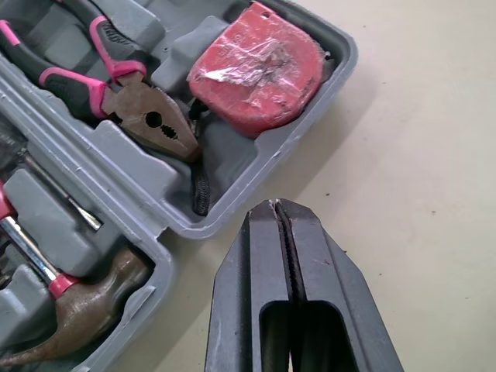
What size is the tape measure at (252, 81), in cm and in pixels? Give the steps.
Actual size ~ 5.4 cm
Edges: (224, 118), (296, 26)
Apparent size = sqrt((296 - 224)**2 + (118 - 26)**2) = 117 px
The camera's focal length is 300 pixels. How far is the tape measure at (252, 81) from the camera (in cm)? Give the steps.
Depth = focal length * actual size / apparent size = 300 * 5.4 / 117 = 13.8 cm
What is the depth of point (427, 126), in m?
0.14
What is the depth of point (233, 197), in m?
0.13
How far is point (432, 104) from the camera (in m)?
0.14
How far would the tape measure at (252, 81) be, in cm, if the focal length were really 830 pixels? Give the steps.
Depth = focal length * actual size / apparent size = 830 * 5.4 / 117 = 38.3 cm
